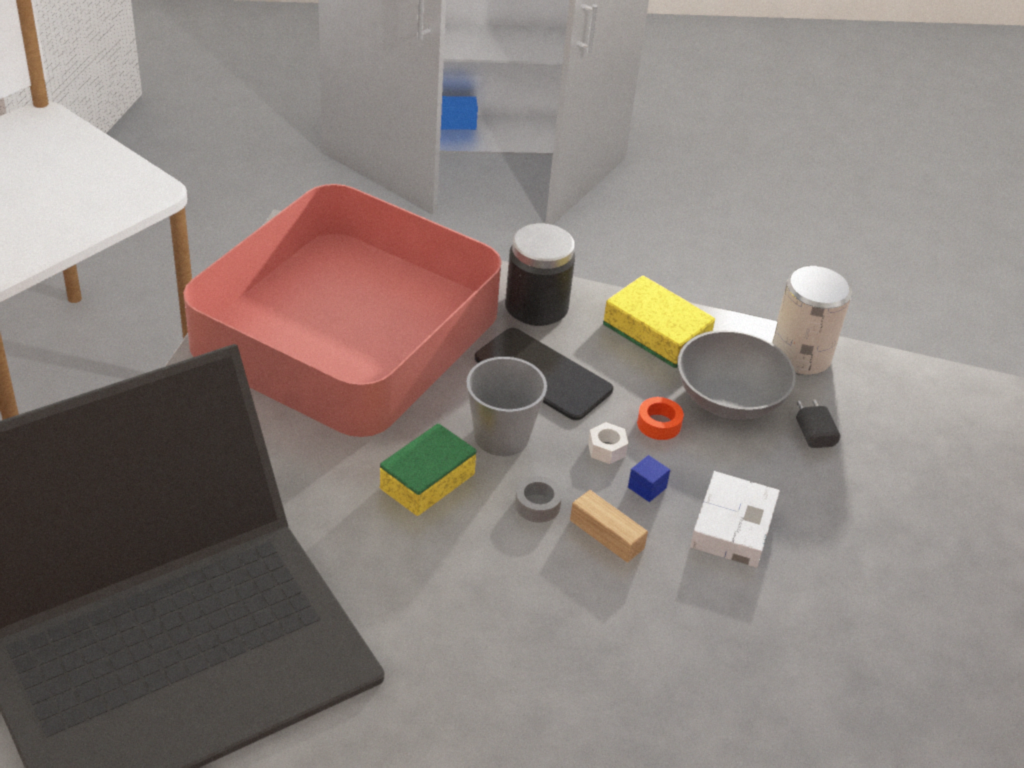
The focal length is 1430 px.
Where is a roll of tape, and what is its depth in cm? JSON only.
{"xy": [538, 509], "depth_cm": 147.0}
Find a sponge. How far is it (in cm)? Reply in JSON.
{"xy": [427, 469], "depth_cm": 147.4}
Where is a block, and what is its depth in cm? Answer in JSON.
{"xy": [608, 526], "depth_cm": 144.7}
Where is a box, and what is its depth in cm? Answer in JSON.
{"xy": [734, 519], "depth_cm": 146.9}
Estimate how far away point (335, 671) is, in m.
1.314
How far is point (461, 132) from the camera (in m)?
3.480
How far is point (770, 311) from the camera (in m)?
3.064
